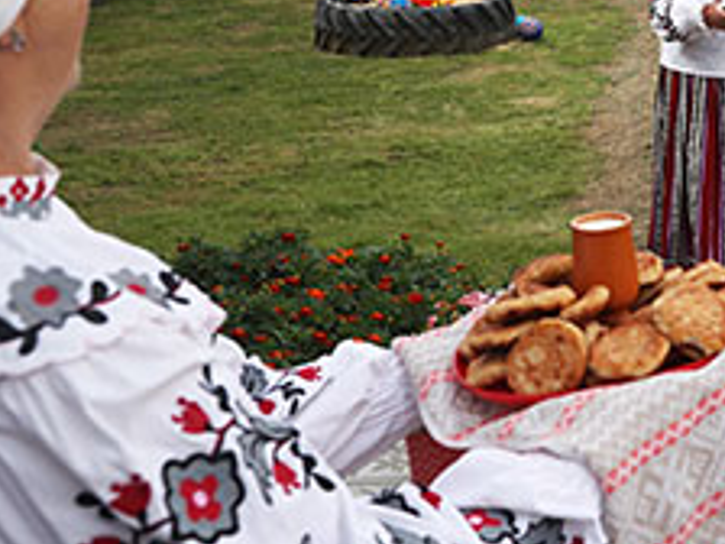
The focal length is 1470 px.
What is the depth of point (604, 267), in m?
2.373
